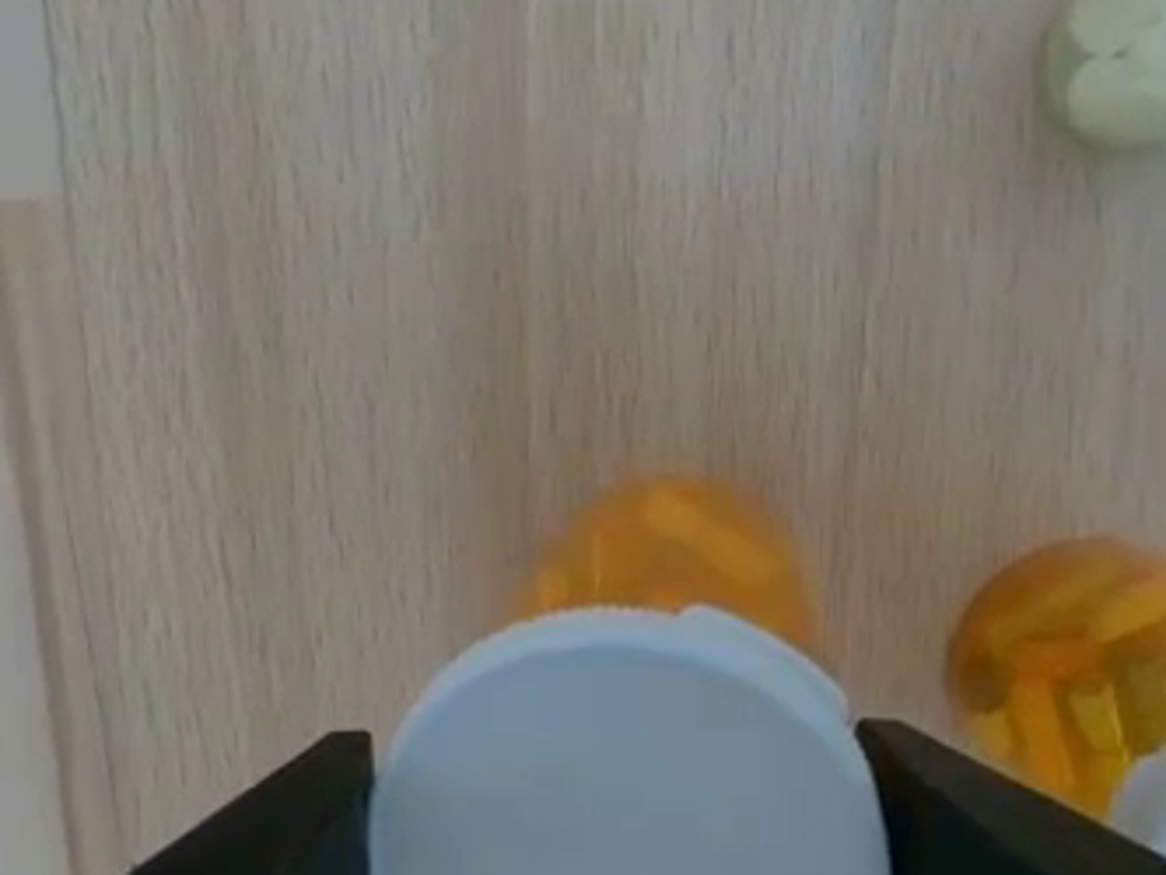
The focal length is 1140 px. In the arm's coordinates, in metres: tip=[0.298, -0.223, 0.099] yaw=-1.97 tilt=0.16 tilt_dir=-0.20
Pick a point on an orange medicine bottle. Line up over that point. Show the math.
Orange medicine bottle: at (663, 561)
Spot straight below the gripper: (602, 777)
Gap right in the picture ≈ 0.011 m
Gap up in the picture ≈ 0.012 m
Picture right, in the arm's axes = (cos(yaw), sin(yaw)) = (cos(-1.97), sin(-1.97)) = (-0.389, -0.921)
Picture up, in the arm's axes = (-sin(yaw), cos(yaw)) = (0.921, -0.389)
Move = gap right * picture right + gap up * picture up = 0.011 * (-0.389, -0.921) + 0.012 * (0.921, -0.389) = (0.007, -0.015) m
Goal = tip + move = (0.298, -0.223) + (0.007, -0.015) = (0.305, -0.238) m
Distance to move = sqrt(0.007^2 + (-0.015)^2) = 0.017 m
Already lined up (within 0.02 m)? 0.017 < 0.02, so yes
